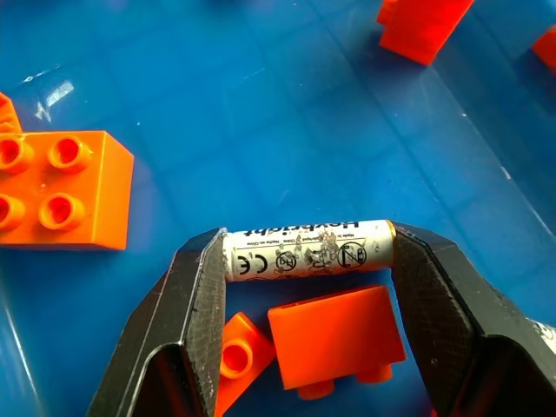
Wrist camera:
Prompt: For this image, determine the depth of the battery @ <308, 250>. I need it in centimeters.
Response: 9.6 centimeters

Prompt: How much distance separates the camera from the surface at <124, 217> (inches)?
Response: 4.3 inches

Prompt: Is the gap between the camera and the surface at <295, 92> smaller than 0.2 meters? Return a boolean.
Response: True

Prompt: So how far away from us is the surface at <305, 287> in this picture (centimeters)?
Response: 10.7 centimeters

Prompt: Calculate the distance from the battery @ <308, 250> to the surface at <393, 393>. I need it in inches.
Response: 2.0 inches

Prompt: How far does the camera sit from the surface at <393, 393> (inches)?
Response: 4.0 inches

